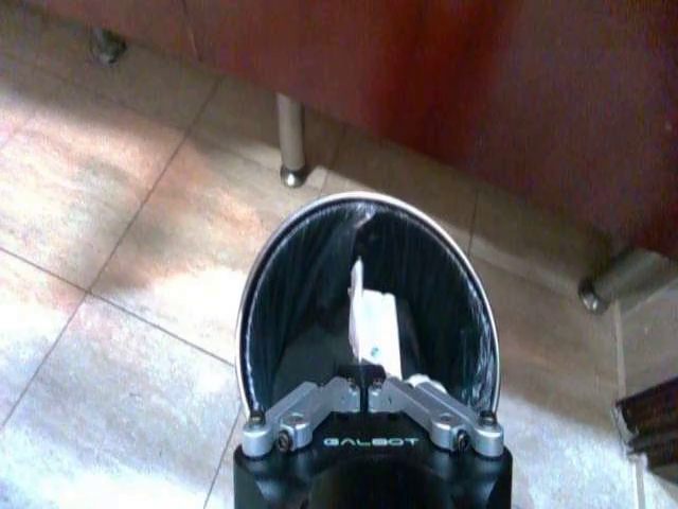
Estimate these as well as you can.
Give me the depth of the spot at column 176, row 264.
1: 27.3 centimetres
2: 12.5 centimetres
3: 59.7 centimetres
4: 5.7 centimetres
3
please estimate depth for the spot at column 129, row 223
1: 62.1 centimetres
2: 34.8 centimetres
1
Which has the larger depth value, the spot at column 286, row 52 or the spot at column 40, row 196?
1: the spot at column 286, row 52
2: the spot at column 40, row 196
2
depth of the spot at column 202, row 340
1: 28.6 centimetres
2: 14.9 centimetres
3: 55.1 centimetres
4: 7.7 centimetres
3
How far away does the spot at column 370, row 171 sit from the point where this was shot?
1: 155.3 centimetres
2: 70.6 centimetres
2
